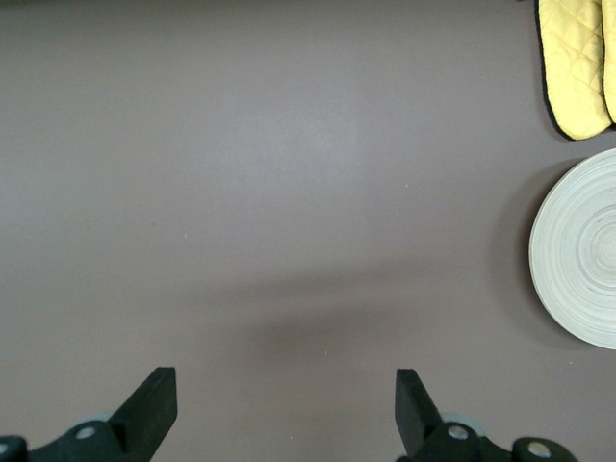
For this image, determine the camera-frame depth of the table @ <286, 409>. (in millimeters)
584 millimeters
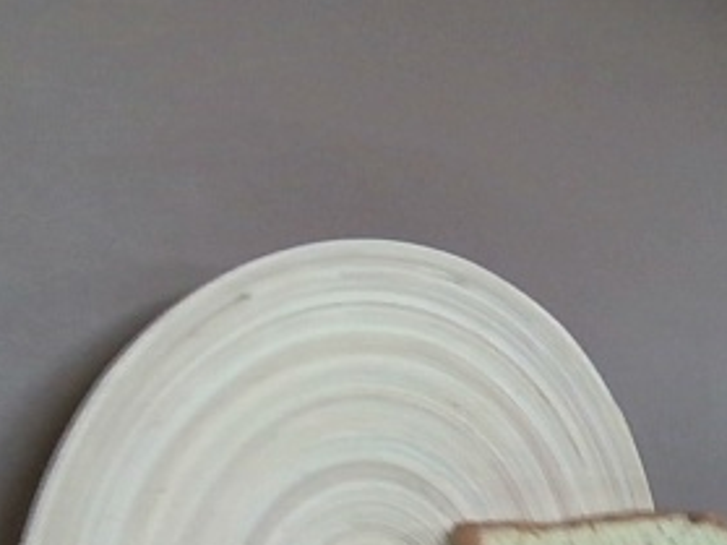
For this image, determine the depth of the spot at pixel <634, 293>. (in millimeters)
535 millimeters
